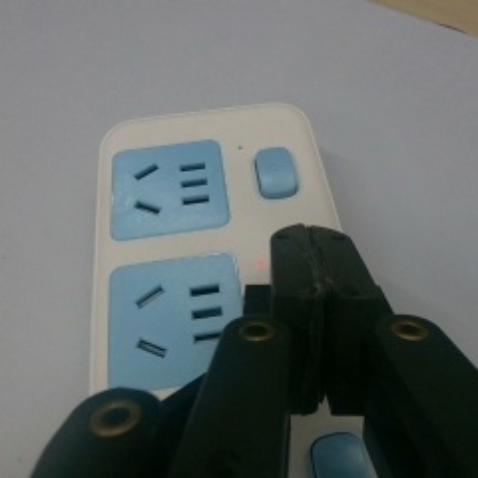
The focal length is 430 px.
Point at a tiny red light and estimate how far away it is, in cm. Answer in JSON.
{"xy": [239, 148], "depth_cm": 14.1}
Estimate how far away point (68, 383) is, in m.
0.131
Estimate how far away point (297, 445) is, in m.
0.089
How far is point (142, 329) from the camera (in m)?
0.109
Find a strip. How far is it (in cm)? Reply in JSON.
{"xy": [166, 188], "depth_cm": 13.2}
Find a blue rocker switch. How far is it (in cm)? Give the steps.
Location: (275, 172)
Opposite edges: (258, 175), (295, 170)
Size in pixels = sqrt((295 - 258)^2 + (175 - 170)^2) = 37 px
Actual size: about 1.2 cm
Depth = focal length * actual size / size in pixels = 430 * 1.2 / 37 = 13.9 cm
